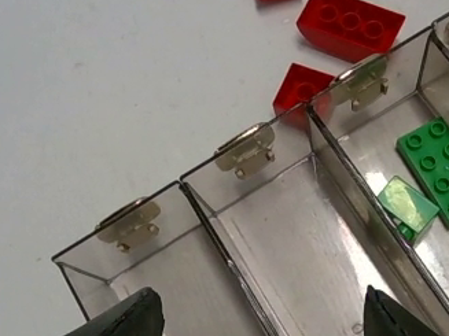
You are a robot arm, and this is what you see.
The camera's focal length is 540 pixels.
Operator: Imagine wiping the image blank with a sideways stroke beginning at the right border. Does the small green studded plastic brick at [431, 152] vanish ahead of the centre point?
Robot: yes
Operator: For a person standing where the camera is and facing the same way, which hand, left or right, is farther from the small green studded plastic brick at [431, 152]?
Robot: left
